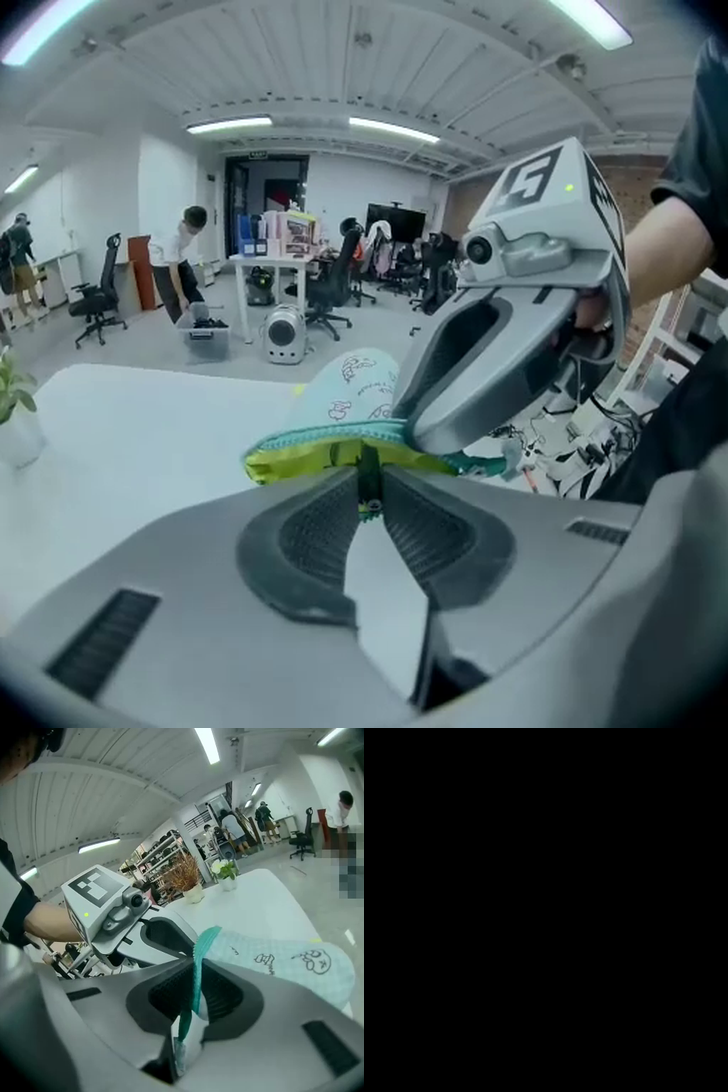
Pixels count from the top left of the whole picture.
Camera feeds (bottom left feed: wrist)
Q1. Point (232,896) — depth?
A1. 40 cm

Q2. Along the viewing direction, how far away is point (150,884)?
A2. 383 cm

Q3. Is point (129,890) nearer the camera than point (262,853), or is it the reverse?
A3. Point (129,890)

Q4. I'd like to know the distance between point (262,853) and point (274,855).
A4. 48 cm

